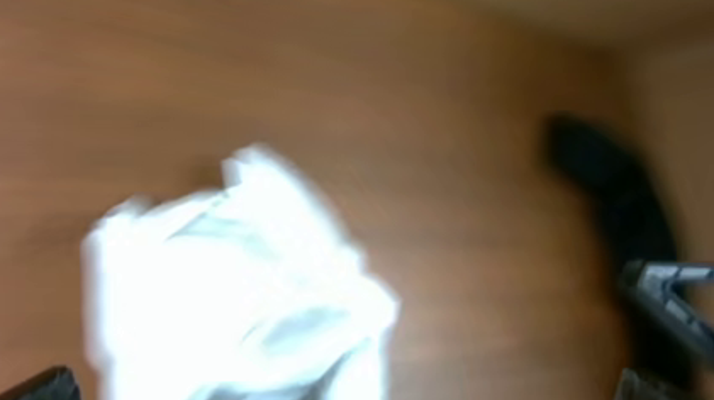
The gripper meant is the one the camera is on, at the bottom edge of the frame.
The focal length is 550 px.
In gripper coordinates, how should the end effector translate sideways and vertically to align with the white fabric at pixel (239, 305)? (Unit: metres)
Move 0.079 m to the left and 0.165 m down.
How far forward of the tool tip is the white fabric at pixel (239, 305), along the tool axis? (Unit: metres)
Close to 0.243 m.
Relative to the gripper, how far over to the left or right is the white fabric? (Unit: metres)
Maybe 0.079 m to the left.
